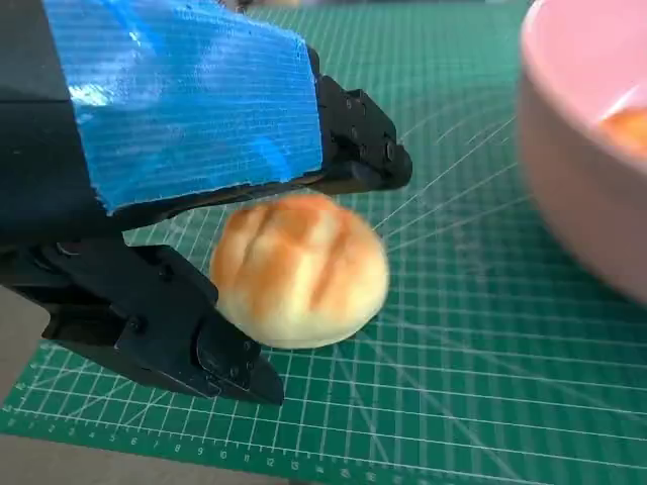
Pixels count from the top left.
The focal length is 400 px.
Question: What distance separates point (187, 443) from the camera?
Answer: Maybe 15.7 cm.

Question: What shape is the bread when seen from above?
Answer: It is roughly round.

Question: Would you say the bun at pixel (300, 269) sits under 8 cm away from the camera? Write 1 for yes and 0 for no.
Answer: 0

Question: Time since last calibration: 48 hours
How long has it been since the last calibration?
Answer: It has been 48 hours since the last calibration.

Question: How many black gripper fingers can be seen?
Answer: There are two gripper fingers in view.

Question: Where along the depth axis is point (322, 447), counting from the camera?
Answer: Looks like 15.2 cm.

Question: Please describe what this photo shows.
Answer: A black gripper with blue tape on it is reaching toward a golden-brown bun on a green cutting mat with white grid lines. Part of a pink bowl holding something orange is visible on the right.

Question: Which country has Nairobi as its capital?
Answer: Kenya

